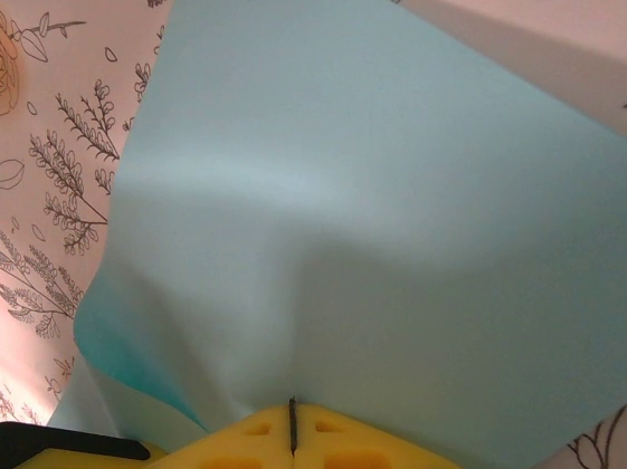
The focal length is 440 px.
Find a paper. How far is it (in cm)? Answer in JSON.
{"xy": [368, 227], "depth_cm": 7.2}
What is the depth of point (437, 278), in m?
0.07
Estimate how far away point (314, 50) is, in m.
0.07
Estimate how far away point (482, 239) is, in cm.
6.3
